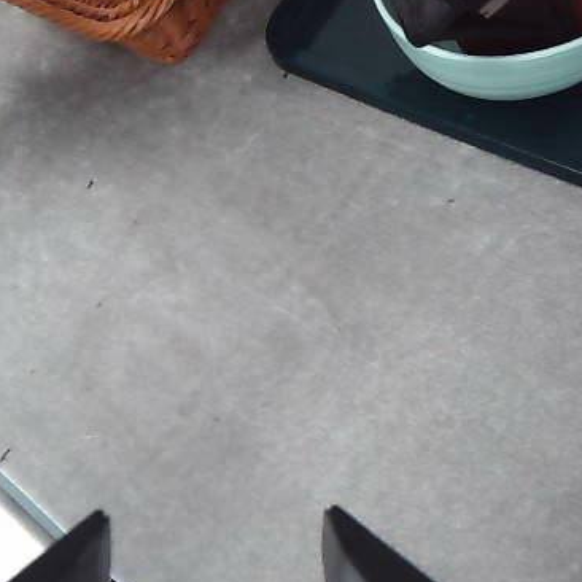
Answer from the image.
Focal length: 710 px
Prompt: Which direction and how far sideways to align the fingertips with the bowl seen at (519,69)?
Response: Probably 11.5 cm to the right.

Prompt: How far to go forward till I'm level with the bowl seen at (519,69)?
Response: Roughly 18.9 cm.

